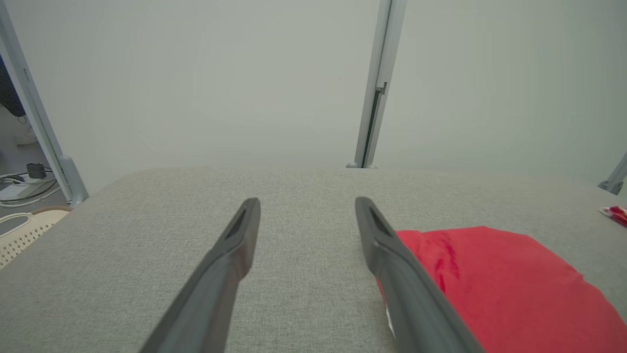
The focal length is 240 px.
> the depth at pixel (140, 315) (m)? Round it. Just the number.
0.20
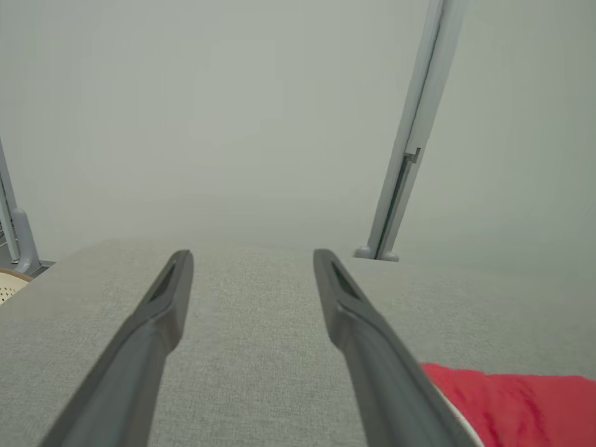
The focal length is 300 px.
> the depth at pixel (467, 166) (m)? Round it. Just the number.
0.74
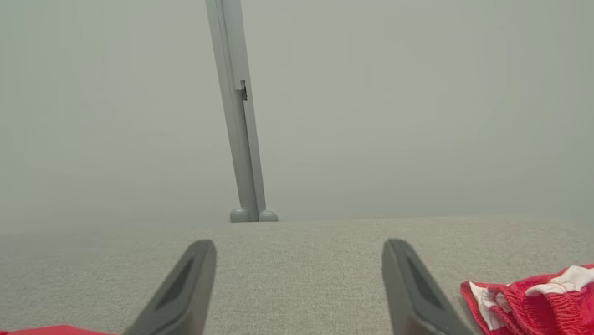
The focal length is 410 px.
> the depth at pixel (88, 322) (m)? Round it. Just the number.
0.35
